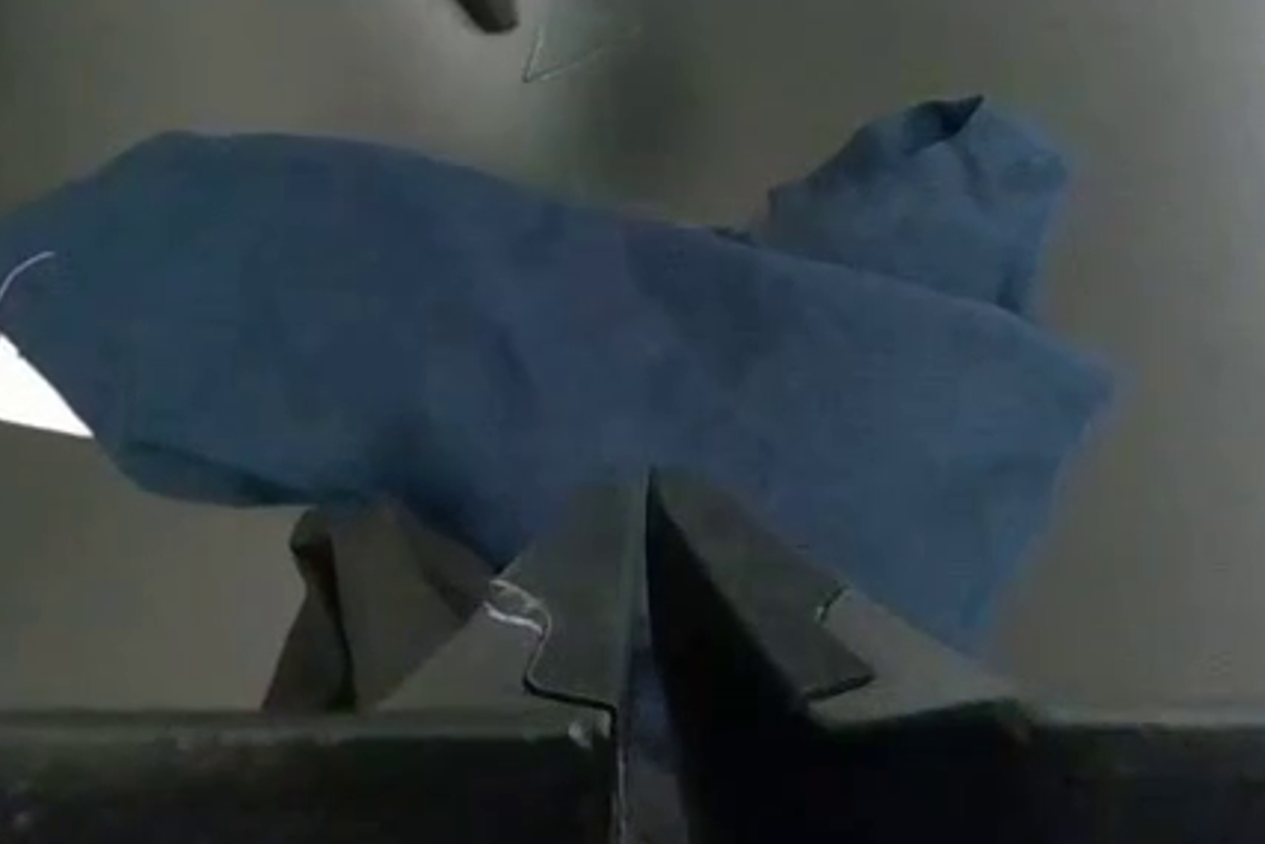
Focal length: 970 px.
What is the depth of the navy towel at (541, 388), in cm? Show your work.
Actual size: about 23.8 cm
Endpoints: (79, 409), (1094, 364)
Size in pixels = sqrt((1094 - 79)^2 + (409 - 364)^2) = 1016 px
Distance = focal length * actual size / size in pixels = 970 * 23.8 / 1016 = 22.7 cm
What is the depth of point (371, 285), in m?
0.230
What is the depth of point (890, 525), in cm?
20.3
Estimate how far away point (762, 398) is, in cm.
21.1
